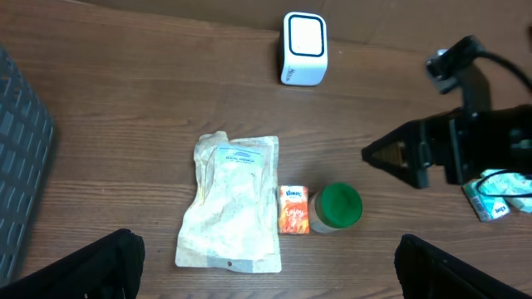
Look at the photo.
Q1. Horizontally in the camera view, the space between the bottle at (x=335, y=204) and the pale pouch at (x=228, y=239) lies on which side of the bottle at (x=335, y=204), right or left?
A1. Left

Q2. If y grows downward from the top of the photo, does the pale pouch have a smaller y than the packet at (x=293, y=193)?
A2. No

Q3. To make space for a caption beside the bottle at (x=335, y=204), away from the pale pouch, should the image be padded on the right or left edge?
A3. Right

